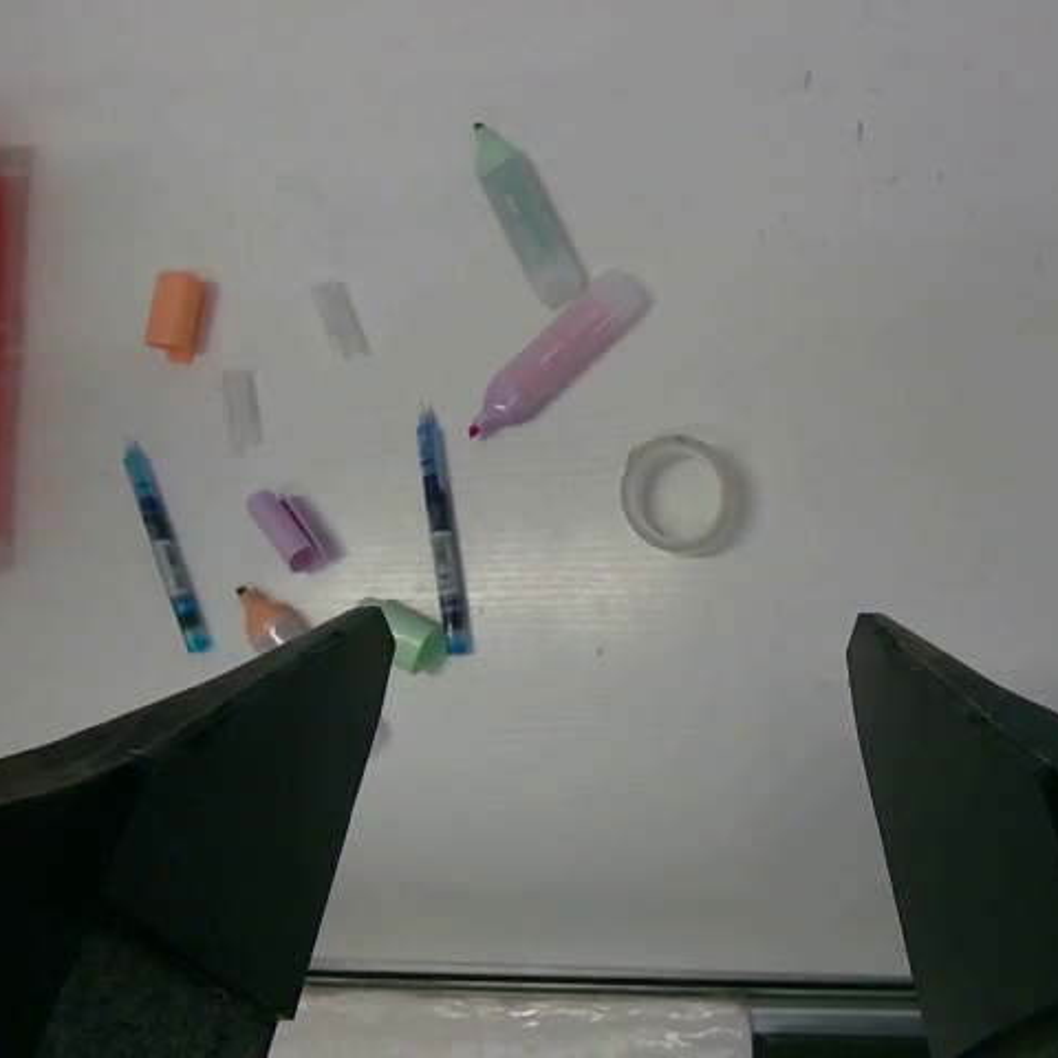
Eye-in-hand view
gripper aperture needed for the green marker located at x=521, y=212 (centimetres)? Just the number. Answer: 2.8
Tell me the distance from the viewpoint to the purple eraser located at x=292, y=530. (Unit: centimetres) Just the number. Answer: 40.9
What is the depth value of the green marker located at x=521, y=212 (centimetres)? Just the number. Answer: 41.3
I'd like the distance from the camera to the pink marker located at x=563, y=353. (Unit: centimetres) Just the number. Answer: 39.9
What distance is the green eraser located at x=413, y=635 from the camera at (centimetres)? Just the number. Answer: 39.3
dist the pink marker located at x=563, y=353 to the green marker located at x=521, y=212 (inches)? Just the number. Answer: 3.0
